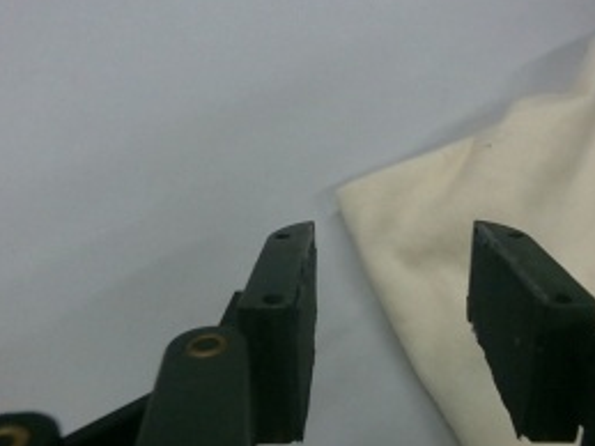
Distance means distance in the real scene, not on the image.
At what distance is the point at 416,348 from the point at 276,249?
0.224ft

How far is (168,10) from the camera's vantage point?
0.200m

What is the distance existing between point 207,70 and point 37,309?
98 mm

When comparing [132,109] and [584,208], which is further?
[132,109]

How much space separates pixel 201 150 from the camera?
0.566ft

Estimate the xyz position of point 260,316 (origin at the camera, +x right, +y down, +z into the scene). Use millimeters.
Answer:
(-5, 14, 73)

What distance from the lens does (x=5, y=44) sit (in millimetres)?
192

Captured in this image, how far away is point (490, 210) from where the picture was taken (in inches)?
5.91

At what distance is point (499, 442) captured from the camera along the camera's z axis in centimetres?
12.7

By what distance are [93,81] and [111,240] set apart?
0.207ft

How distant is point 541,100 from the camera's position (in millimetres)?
161

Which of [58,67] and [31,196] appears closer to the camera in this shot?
[31,196]

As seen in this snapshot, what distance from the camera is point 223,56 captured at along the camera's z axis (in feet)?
0.623

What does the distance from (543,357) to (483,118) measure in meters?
0.128

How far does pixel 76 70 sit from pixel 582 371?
0.608 ft

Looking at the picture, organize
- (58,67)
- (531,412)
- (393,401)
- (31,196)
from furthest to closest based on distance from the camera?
(58,67) > (31,196) > (393,401) > (531,412)

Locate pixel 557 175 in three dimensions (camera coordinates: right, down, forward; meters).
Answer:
(0.084, -0.015, 0.153)

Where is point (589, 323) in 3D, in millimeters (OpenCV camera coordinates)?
(42, 14, 66)

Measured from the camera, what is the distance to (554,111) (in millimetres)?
156

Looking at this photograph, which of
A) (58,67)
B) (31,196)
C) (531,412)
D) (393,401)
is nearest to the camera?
(531,412)

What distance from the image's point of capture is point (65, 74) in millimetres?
186

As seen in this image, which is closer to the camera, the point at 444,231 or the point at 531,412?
the point at 531,412

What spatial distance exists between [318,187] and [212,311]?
0.171 ft
